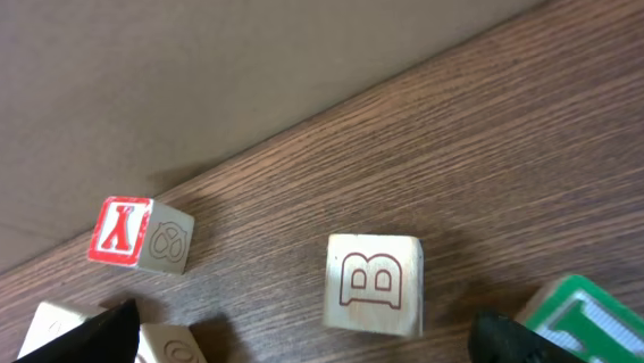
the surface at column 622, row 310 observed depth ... 0.098m.
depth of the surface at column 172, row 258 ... 0.171m.
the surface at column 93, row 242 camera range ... 0.162m.
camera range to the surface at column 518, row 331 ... 0.078m.
